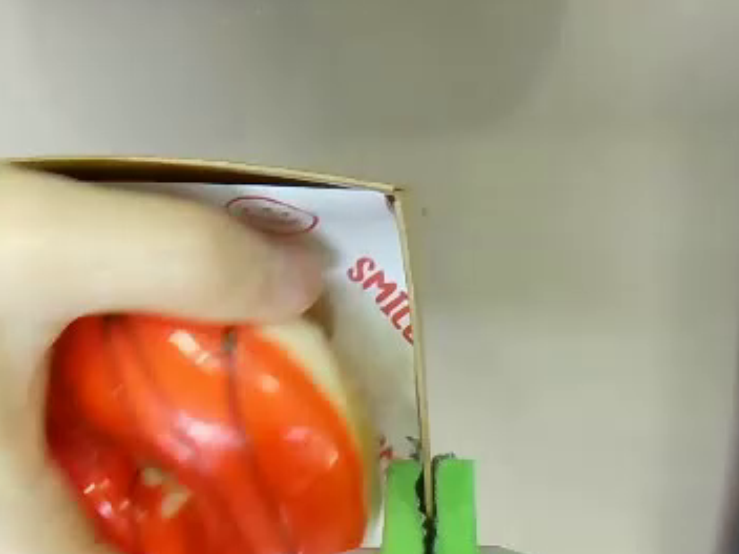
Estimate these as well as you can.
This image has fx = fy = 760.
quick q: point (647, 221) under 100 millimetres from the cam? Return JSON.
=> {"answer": false}
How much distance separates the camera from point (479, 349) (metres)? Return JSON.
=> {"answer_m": 0.345}
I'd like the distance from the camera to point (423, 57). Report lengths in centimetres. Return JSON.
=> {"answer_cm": 30.0}
